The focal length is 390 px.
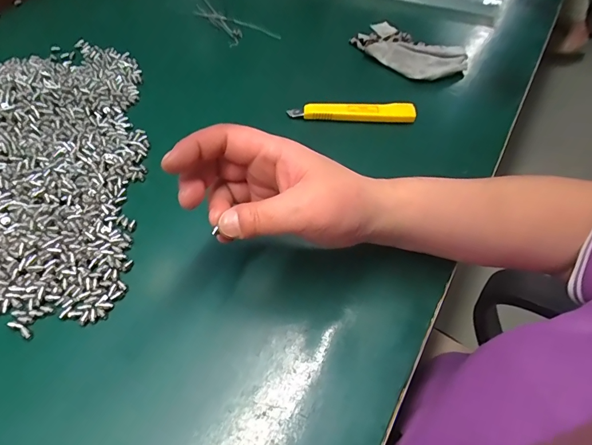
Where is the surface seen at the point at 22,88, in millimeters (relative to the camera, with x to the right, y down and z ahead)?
(-267, -130, 386)

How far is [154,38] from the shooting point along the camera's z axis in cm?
66.4

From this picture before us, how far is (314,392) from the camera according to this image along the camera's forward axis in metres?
0.26

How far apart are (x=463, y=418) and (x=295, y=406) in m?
0.11

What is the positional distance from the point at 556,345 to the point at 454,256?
0.08 m

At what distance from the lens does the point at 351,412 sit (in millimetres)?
253

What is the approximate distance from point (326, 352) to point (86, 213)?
22.2 centimetres

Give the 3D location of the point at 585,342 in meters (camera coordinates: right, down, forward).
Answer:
(0.177, 0.073, 0.242)

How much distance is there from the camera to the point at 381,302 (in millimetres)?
298

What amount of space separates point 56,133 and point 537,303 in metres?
0.53

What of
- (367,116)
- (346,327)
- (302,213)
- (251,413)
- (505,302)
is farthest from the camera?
(505,302)

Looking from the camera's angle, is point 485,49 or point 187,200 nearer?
point 187,200

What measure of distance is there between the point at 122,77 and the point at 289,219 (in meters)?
0.32

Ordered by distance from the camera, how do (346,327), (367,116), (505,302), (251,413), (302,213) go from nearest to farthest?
(302,213)
(251,413)
(346,327)
(367,116)
(505,302)

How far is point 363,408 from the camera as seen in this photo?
0.25 m

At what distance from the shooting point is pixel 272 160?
0.787 ft

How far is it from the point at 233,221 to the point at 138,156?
184 mm

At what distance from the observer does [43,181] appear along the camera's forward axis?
340 millimetres

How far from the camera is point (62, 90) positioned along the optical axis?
1.285 ft

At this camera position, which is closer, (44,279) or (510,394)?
(510,394)

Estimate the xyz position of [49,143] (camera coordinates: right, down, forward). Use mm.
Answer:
(-228, -73, 366)

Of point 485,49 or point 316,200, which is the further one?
point 485,49

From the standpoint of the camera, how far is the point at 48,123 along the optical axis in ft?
1.23
